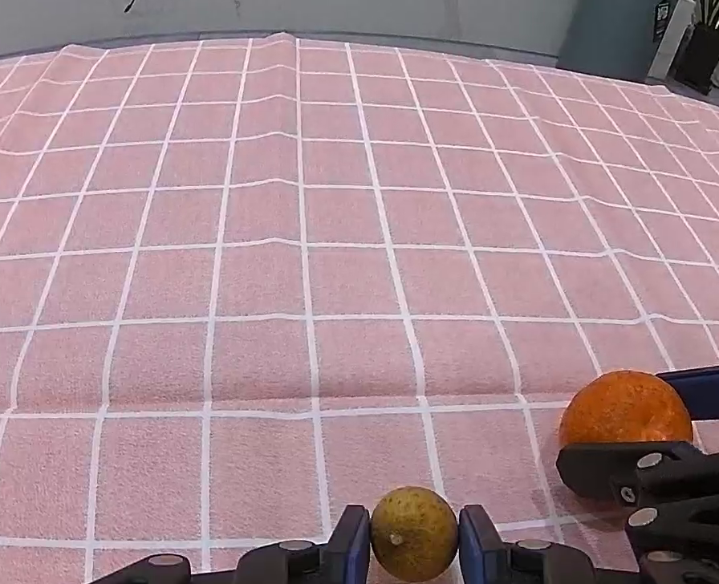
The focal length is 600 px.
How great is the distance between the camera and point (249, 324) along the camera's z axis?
0.23 metres

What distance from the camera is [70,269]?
24.7 centimetres

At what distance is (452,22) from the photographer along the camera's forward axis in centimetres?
150.6

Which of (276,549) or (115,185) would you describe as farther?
(115,185)

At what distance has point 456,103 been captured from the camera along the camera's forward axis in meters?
0.39

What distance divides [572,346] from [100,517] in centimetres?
19.6

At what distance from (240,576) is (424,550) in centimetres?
6.7

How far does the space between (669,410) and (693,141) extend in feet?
1.12

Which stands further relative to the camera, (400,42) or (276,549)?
(400,42)

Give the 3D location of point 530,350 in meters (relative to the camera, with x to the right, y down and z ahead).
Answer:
(0.070, 0.024, 0.239)

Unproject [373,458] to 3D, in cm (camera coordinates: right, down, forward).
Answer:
(0.4, 5.6, 19.6)

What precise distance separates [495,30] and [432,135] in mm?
1374

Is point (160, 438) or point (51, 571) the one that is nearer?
point (51, 571)

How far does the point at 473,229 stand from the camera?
293 mm

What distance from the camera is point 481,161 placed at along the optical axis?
13.44 inches

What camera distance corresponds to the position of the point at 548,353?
23.9 cm

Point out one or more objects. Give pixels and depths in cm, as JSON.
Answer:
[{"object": "pink checked cloth", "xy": [258, 293], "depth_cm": 24.5}, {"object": "grey bin", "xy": [627, 12], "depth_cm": 128.3}, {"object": "orange", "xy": [623, 405], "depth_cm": 17.7}, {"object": "small yellow-brown fruit", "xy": [415, 543], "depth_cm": 14.5}]

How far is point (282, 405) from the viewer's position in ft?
0.68
